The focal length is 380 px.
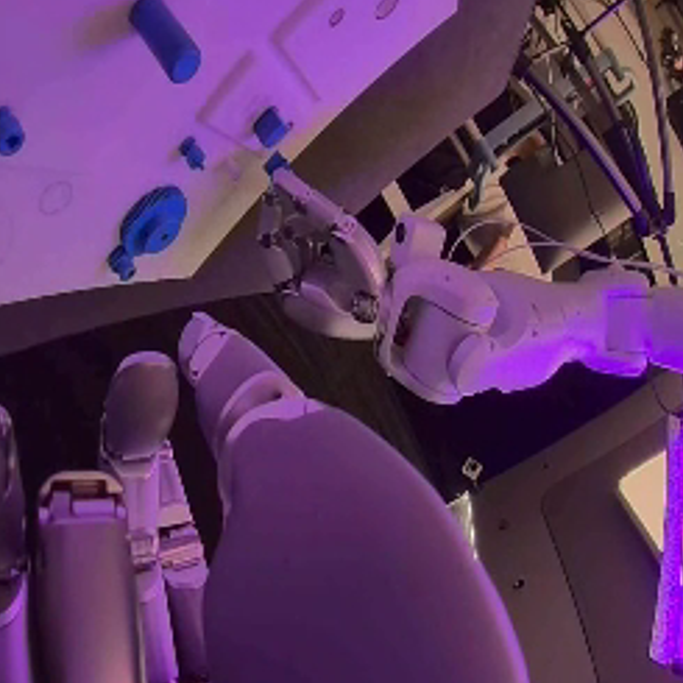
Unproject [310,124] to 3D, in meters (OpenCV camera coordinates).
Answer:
(-0.022, -0.175, 0.366)

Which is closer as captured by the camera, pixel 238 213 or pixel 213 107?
pixel 213 107

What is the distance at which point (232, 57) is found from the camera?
220 mm

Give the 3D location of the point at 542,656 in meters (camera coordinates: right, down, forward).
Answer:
(1.282, 1.341, 1.766)

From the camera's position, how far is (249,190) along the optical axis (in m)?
0.395

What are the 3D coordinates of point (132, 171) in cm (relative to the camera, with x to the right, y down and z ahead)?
(-13.7, -10.3, 23.2)

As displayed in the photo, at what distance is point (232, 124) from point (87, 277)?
162 mm

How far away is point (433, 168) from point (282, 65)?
1863 mm

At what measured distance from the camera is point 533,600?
6.808 ft

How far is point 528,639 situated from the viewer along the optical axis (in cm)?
187.9

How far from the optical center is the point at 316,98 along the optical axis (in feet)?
1.089

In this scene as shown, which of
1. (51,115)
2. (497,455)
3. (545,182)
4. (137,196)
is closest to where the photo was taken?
(51,115)

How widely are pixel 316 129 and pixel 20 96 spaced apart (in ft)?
0.971

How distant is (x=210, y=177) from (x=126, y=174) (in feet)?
0.311

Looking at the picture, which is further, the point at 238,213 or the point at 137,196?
the point at 238,213

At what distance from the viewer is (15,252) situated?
18.6 centimetres

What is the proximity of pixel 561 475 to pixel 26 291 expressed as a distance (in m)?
3.398

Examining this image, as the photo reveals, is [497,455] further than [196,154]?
Yes

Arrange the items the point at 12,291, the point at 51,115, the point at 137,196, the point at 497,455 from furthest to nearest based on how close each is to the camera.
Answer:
the point at 497,455, the point at 137,196, the point at 12,291, the point at 51,115

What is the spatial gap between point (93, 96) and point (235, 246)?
1.118ft

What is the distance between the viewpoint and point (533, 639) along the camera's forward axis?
6.134 feet

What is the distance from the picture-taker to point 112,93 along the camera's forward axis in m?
0.170

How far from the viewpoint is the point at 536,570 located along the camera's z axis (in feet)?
7.379
